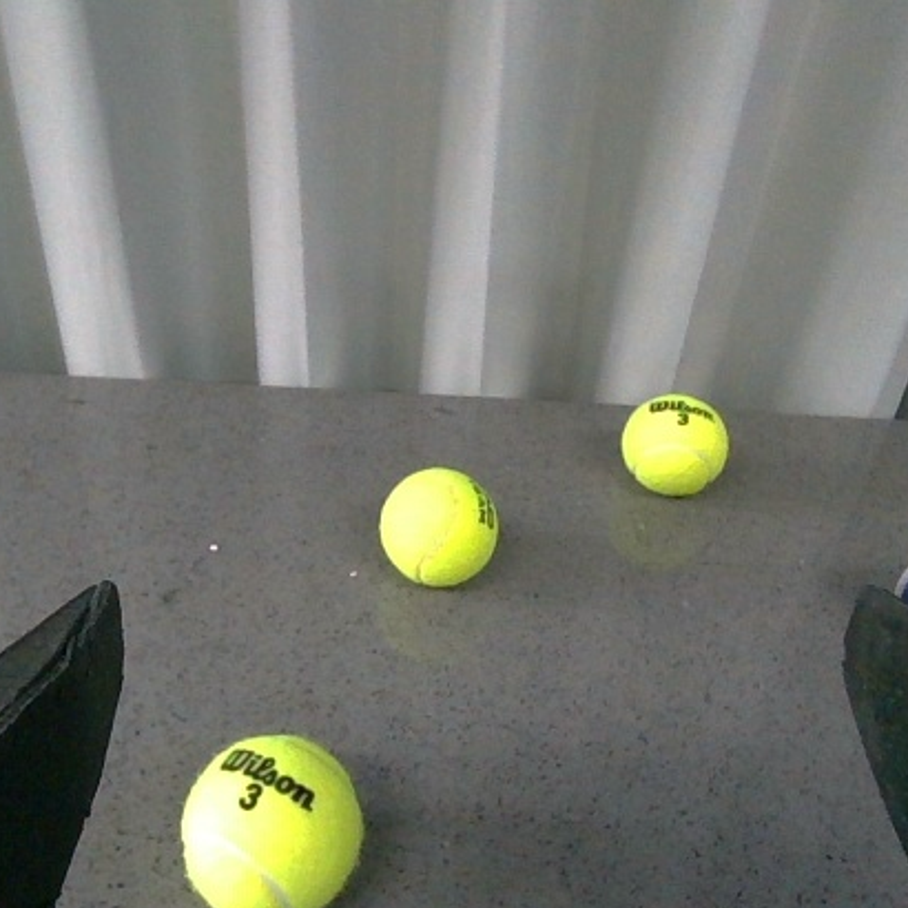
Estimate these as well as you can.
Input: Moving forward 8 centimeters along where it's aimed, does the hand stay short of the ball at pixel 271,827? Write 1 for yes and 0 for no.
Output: 1
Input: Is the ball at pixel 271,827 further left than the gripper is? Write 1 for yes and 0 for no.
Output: 1
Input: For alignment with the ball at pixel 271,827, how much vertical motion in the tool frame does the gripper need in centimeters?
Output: 20.3 centimeters down relative to the gripper axis.
